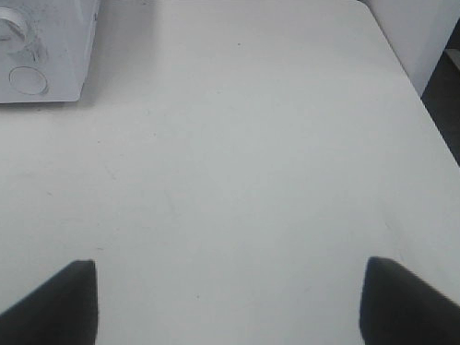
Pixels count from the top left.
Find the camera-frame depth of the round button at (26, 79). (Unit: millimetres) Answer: 473 mm.
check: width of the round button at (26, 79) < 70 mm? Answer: Yep.
